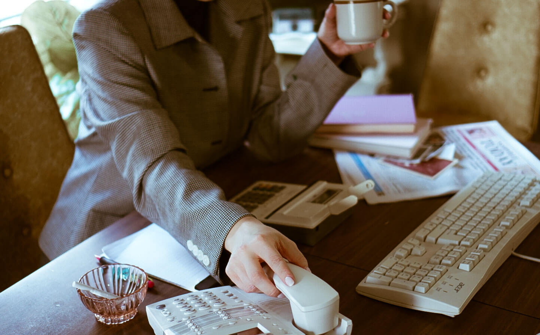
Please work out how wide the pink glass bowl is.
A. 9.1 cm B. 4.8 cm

A

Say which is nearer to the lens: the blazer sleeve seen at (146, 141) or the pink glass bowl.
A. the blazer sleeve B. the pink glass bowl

B

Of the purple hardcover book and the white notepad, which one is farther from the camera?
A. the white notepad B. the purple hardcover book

B

